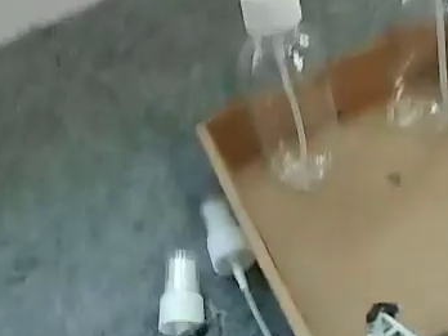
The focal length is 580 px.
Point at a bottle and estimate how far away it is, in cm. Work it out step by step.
Pixel: (283, 76)
Edges: (239, 70), (324, 54)
Span in pixels = √((324 − 239)² + (70 − 54)²) = 86 px
Actual span ≈ 3.7 cm
Depth = focal length × actual span / span in pixels = 580 × 3.7 / 86 = 25.0 cm
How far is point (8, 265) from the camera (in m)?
0.341
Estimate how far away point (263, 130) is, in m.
0.276
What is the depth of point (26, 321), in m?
0.321
